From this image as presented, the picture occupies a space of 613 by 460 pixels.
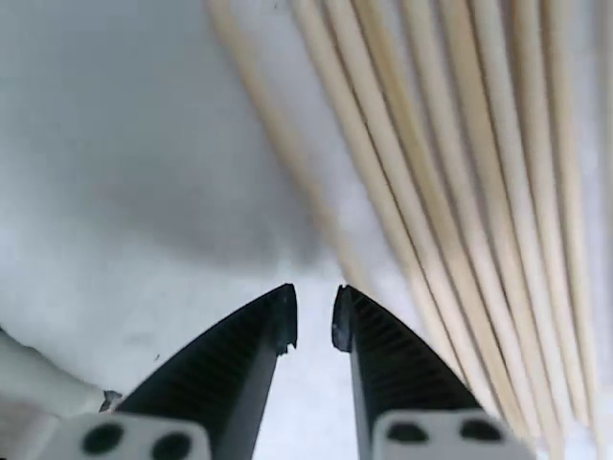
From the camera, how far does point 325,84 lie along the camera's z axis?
0.405 feet

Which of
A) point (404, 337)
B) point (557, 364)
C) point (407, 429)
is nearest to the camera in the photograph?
point (407, 429)

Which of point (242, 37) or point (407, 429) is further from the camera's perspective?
point (242, 37)

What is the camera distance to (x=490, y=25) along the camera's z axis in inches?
4.51

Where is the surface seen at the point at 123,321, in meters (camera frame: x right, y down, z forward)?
(-0.070, 0.033, 0.156)

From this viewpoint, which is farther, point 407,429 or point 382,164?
point 382,164

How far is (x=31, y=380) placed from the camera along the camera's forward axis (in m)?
0.156

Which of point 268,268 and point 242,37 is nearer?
point 242,37

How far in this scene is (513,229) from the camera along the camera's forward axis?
14.5 cm

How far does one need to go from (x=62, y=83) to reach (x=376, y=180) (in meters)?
0.094

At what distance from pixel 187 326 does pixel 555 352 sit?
141 mm

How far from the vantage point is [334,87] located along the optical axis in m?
0.123

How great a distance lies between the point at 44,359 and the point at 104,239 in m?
0.058

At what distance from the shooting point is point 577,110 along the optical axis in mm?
126

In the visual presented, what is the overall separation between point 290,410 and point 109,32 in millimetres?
154

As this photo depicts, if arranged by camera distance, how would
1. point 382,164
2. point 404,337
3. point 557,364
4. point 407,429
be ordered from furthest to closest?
point 557,364
point 382,164
point 404,337
point 407,429

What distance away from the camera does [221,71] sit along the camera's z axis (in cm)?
12.1

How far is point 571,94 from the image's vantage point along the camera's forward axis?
124mm

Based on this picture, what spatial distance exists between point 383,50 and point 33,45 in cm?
9.4

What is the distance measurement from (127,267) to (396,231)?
0.301ft

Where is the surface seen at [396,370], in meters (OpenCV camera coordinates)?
(0.017, 0.030, 0.093)

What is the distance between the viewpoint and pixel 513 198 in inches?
5.46

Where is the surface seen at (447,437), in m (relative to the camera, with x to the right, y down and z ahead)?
(0.022, 0.035, 0.073)
